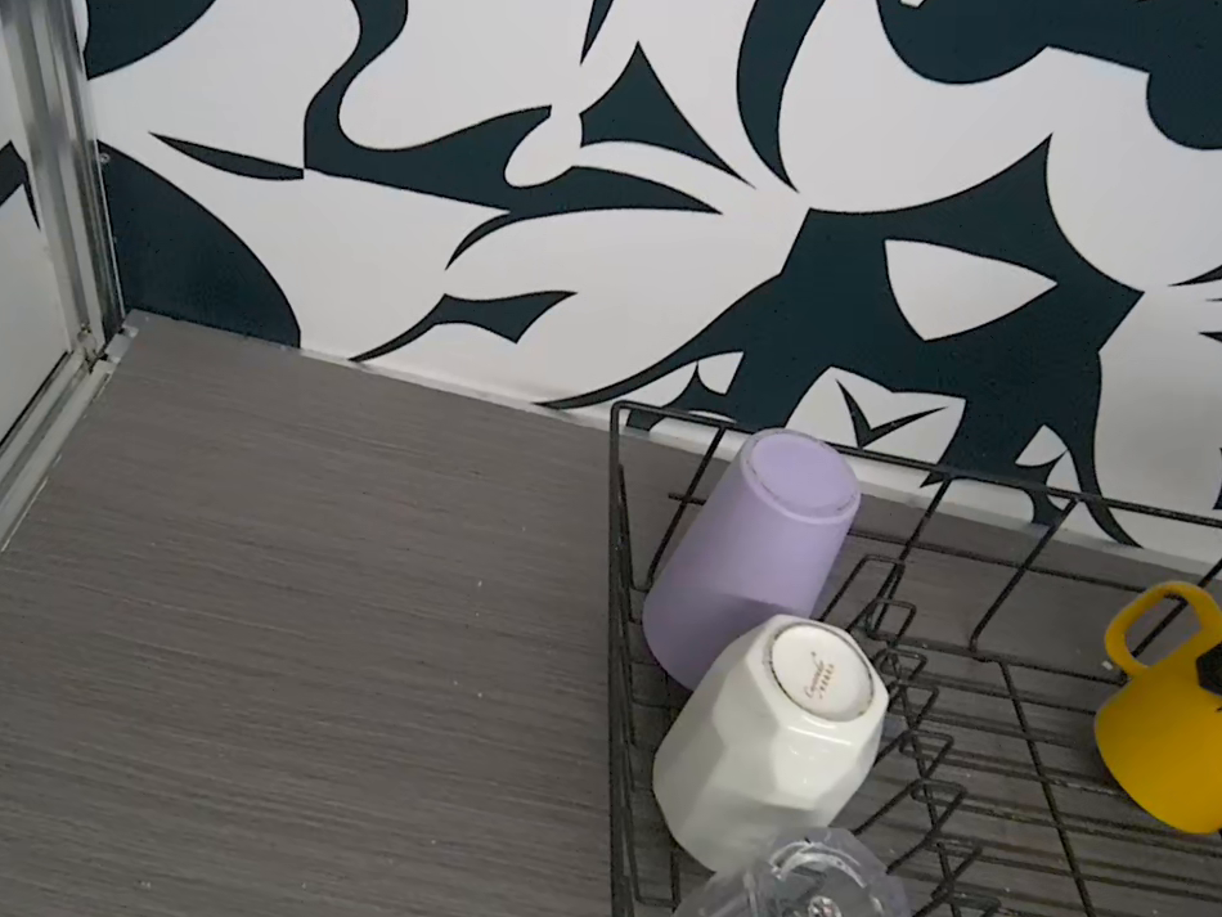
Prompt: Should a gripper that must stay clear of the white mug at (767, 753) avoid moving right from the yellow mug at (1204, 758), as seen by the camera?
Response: No

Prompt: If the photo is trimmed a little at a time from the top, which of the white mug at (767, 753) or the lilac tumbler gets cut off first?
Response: The lilac tumbler

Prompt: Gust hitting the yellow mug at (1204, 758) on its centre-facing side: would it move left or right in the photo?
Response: Right

